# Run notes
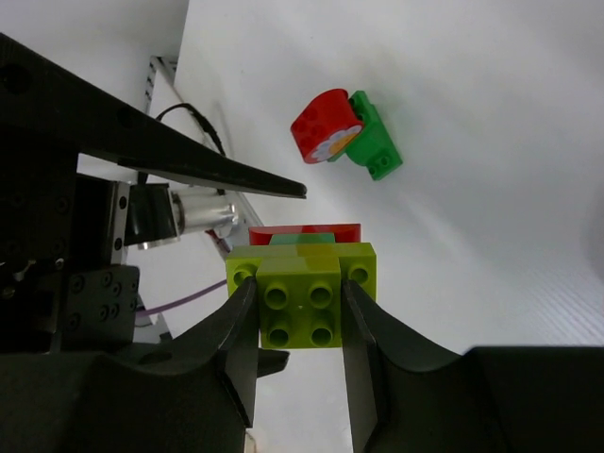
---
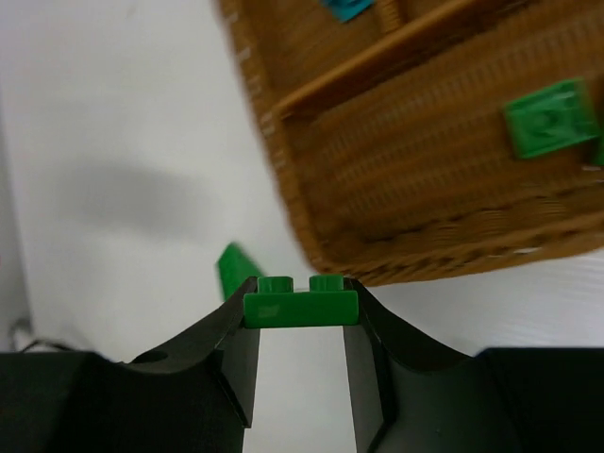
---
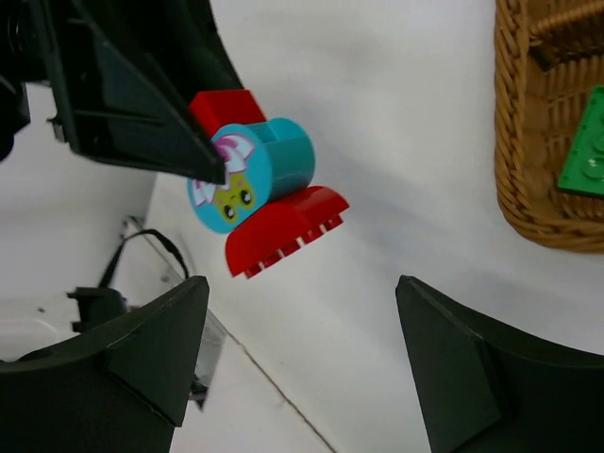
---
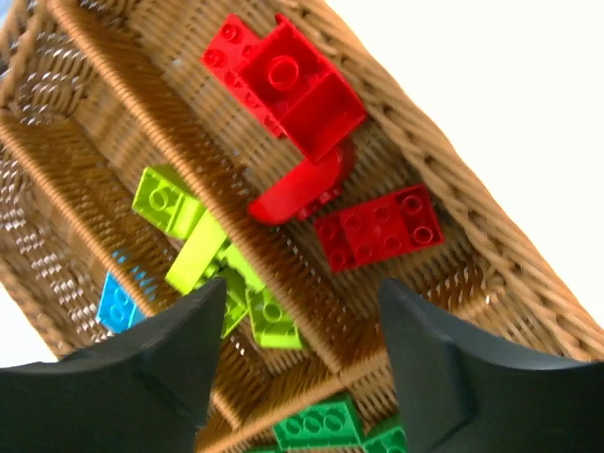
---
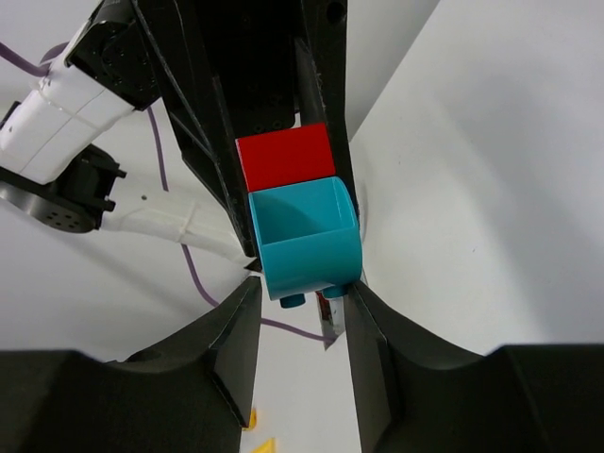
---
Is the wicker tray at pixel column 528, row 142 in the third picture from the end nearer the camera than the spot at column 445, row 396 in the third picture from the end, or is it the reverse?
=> spot at column 445, row 396 in the third picture from the end
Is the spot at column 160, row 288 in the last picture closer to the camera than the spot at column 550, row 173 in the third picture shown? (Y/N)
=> N
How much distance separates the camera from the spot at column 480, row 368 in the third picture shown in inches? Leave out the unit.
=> 3.2
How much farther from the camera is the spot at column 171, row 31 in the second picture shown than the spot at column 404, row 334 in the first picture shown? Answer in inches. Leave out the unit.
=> 10.7
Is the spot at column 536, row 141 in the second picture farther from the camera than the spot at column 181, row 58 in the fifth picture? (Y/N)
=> Y
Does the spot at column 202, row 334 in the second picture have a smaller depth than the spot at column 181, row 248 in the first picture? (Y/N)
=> Y
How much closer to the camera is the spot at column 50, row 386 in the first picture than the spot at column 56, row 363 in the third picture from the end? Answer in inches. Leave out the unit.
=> 1.4
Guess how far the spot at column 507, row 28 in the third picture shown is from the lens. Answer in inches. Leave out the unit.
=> 8.5
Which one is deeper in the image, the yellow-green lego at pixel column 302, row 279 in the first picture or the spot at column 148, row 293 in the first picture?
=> spot at column 148, row 293 in the first picture
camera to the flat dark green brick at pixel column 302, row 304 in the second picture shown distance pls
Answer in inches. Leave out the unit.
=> 4.1
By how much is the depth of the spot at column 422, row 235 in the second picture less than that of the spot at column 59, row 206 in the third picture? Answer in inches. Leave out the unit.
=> 18.3
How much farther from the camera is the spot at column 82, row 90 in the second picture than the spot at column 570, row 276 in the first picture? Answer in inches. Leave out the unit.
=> 8.2
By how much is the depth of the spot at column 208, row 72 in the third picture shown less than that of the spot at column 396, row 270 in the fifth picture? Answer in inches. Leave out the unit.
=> 11.5
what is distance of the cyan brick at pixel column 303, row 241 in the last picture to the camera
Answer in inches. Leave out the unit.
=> 4.5
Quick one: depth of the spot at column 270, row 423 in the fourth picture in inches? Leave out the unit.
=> 8.2
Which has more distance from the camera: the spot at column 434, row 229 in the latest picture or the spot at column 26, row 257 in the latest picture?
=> spot at column 26, row 257 in the latest picture
